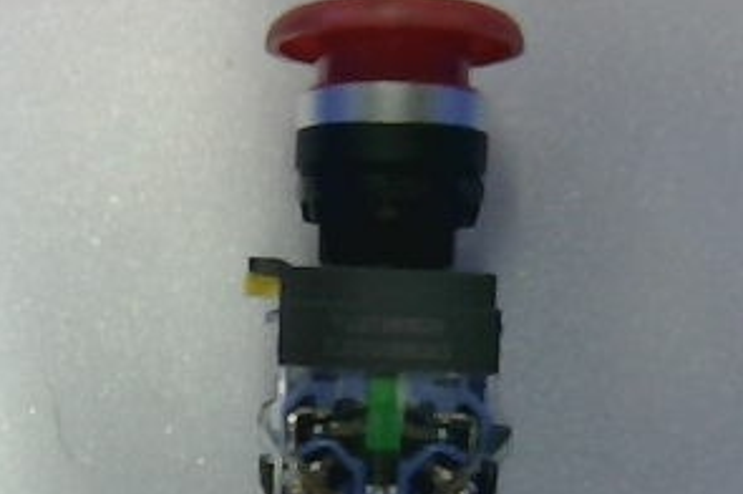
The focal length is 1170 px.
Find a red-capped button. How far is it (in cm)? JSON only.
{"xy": [366, 39], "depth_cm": 18.0}
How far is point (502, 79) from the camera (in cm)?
21.6
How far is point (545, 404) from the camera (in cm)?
21.9
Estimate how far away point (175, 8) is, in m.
0.22
